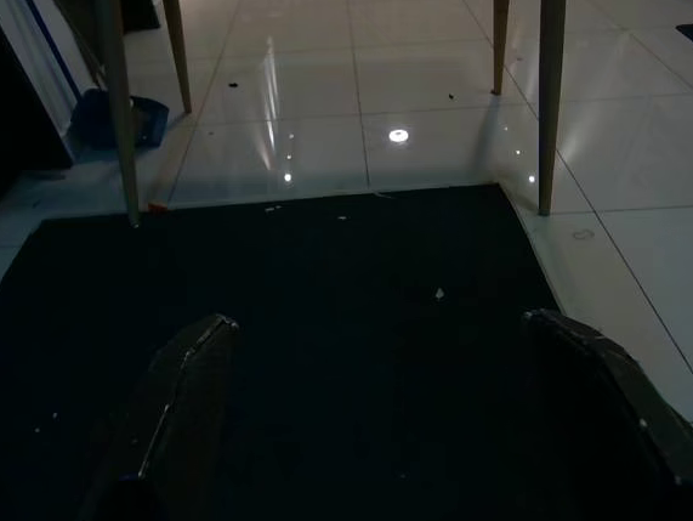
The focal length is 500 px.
**Checking: how far is the spot at pixel (10, 28) from my camera right now?**
132.3 cm.

**The spot at pixel (591, 236) and the spot at pixel (27, 419): which one is nearer to the camera?**
The spot at pixel (27, 419).

**Of the spot at pixel (674, 301) and the spot at pixel (157, 447), which one is farther from the camera?**
The spot at pixel (674, 301).

**the camera and the spot at pixel (51, 418) more than 50 cm apart?**
Yes.

**More than 70 cm between the camera and the spot at pixel (374, 377)?**
Yes.

